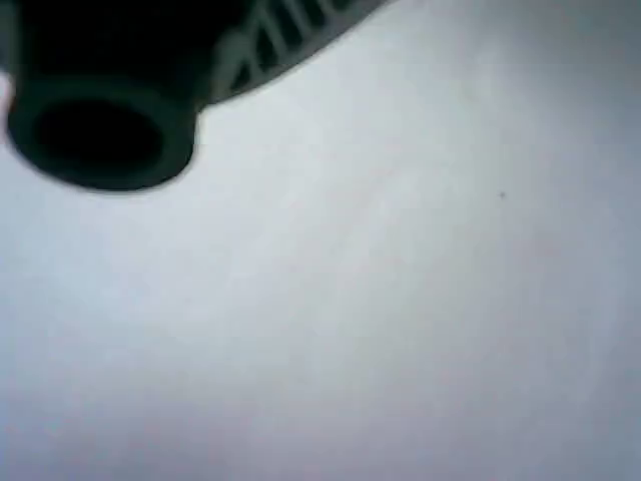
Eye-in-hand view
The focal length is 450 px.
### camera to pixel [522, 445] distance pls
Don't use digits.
twenty-five centimetres

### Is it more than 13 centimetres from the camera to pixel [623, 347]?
yes

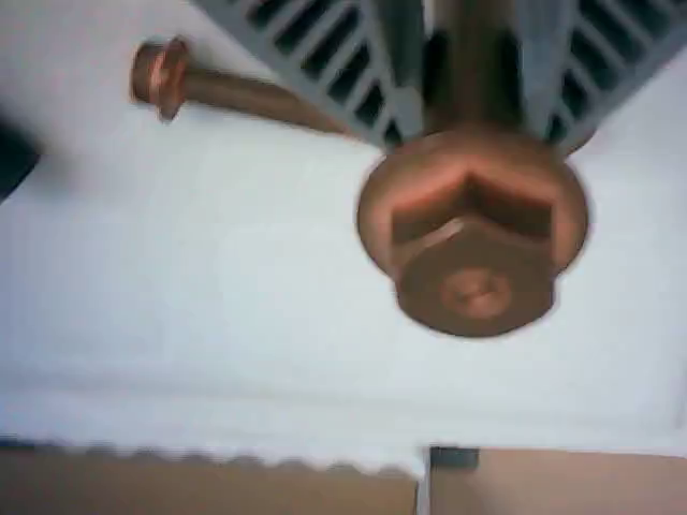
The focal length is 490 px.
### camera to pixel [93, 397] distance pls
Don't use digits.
twenty-two centimetres

